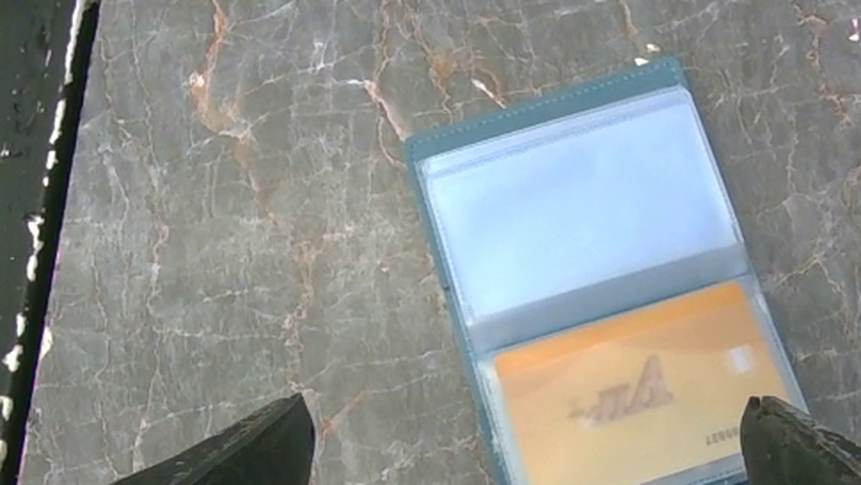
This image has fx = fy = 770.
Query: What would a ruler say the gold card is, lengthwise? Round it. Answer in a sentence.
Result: The overall length of the gold card works out to 9 centimetres.
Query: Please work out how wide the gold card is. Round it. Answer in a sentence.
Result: From the image, the width of the gold card is estimated at 5 centimetres.
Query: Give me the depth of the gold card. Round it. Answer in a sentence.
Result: In camera coordinates, the gold card has a depth of 25 centimetres.
